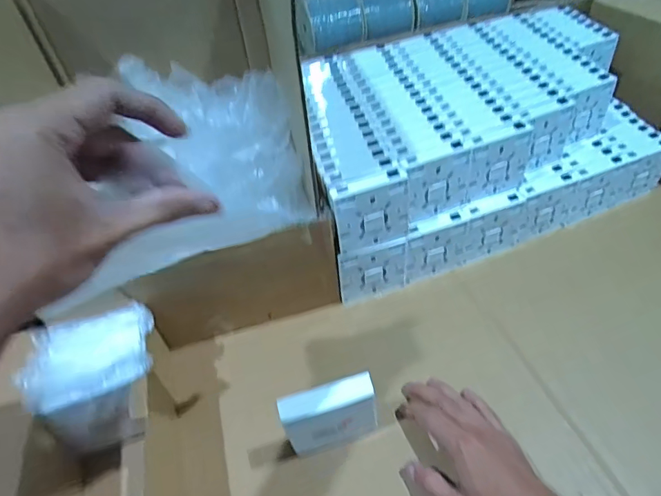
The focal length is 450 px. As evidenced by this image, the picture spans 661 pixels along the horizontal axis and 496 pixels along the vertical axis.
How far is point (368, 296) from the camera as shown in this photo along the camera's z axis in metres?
0.582

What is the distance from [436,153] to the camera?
49.6 cm

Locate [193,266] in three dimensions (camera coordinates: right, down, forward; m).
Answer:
(-0.135, 0.019, 0.456)

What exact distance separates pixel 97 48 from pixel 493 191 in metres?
0.531

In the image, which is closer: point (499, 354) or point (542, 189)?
point (499, 354)

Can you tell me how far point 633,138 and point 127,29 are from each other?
2.317 ft

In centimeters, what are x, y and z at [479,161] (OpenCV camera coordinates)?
(17.9, -10.3, 51.9)

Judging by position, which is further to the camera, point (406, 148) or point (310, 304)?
point (310, 304)

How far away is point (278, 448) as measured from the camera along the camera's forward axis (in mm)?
453

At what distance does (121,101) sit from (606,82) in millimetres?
604

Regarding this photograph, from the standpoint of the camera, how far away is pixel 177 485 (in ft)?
1.427

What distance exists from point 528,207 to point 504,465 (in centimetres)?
34.0

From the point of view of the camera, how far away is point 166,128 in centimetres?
25.5

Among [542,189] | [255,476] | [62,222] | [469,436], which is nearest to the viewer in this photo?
[62,222]

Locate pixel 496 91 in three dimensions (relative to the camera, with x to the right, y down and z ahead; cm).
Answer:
(22.4, -20.9, 58.1)

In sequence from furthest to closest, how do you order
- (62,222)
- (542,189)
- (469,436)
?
(542,189) → (469,436) → (62,222)

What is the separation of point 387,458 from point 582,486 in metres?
0.183

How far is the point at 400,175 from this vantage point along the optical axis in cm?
47.2

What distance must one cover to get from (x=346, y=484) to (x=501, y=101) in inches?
18.95

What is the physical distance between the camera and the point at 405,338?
21.46 inches

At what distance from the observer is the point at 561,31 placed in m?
0.681

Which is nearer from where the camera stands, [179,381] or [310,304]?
[179,381]

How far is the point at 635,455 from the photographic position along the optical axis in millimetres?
411
